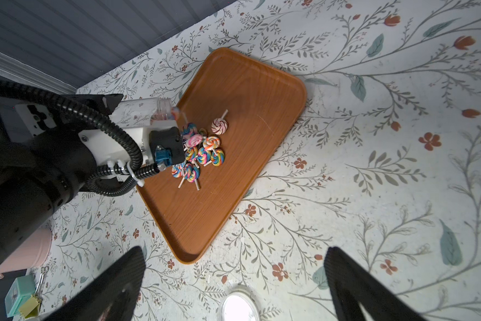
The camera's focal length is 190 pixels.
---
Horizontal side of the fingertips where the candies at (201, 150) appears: left
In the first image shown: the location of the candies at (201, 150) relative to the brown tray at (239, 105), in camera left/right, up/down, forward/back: 6.1 cm left, 7.0 cm down and 0.0 cm back
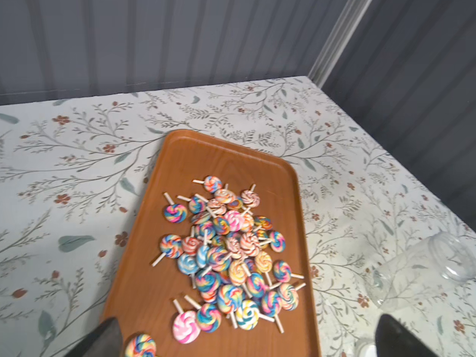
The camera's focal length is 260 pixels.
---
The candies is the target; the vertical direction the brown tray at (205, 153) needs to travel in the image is down.
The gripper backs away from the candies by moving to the right.
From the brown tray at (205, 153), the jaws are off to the right as seen in the photo.
